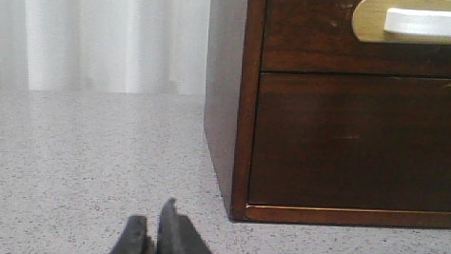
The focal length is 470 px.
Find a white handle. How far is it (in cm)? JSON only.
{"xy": [403, 21], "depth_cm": 28.7}
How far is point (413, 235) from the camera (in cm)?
34.3
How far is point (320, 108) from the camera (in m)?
0.326
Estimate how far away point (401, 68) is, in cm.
31.6
